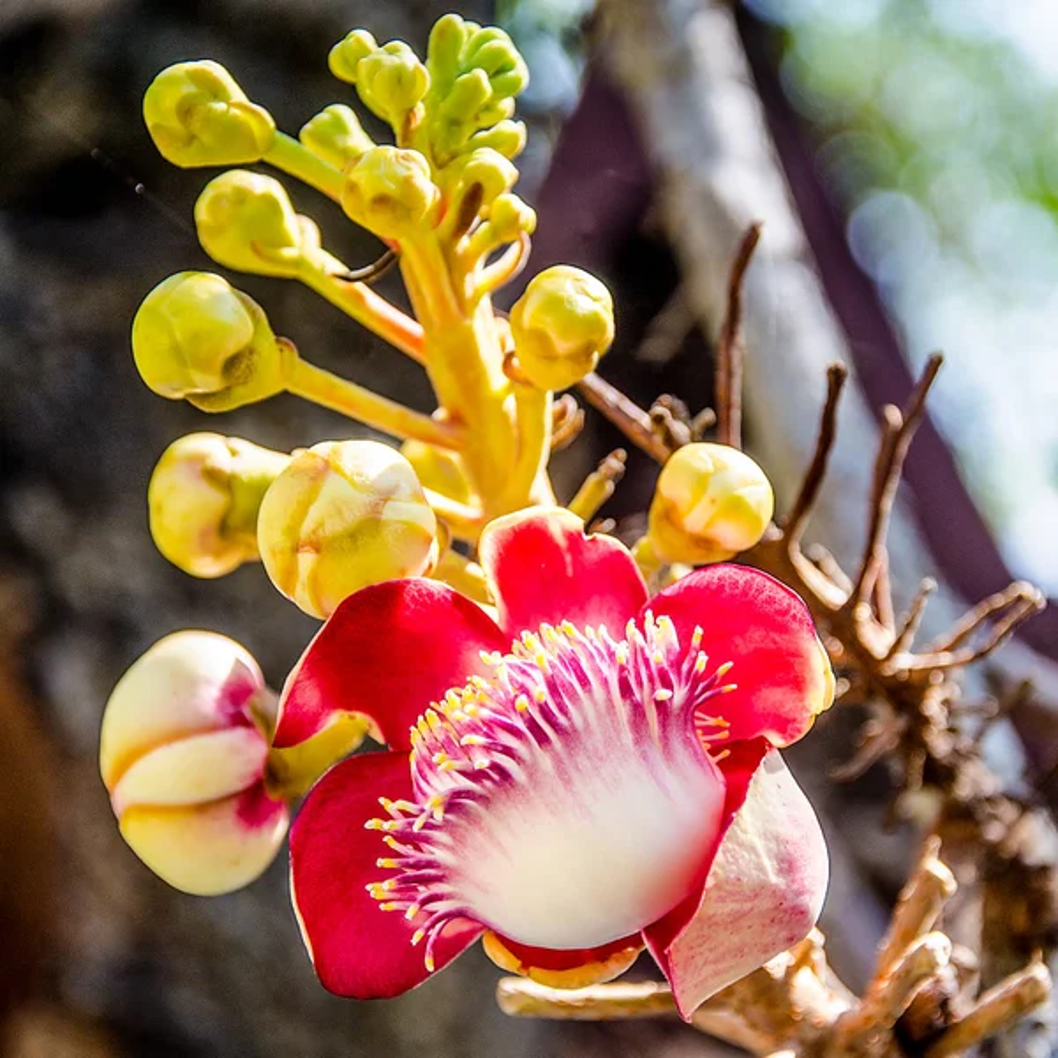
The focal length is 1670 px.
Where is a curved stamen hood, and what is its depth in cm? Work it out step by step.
Pixel: (561, 790)
Opposite edges: (409, 917), (727, 667)
Size in the image = sqrt((727 - 409)**2 + (917 - 667)**2) = 405 px
Real size ~ 6.7 cm
Depth = focal length * real size / size in the image = 1670 * 6.7 / 405 = 27.6 cm
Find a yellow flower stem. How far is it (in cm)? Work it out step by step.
Pixel: (464, 371)
Opposite edges: (422, 240), (510, 508)
Size in the image = sqrt((510 - 422)**2 + (508 - 240)**2) = 282 px
Real size ~ 5.9 cm
Depth = focal length * real size / size in the image = 1670 * 5.9 / 282 = 34.9 cm
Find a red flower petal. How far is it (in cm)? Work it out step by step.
Pixel: (752, 891)
Opposite edges: (685, 1014), (801, 792)
Size in the image = sqrt((801 - 685)**2 + (1014 - 792)**2) = 250 px
Real size ~ 4.0 cm
Depth = focal length * real size / size in the image = 1670 * 4.0 / 250 = 26.7 cm
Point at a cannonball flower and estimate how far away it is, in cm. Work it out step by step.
Pixel: (561, 773)
Opposite edges: (302, 810), (831, 699)
Size in the image = sqrt((831 - 302)**2 + (810 - 699)**2) = 541 px
Real size ~ 9.2 cm
Depth = focal length * real size / size in the image = 1670 * 9.2 / 541 = 28.4 cm
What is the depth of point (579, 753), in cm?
27.5
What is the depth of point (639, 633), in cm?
28.9
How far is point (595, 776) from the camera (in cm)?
27.2
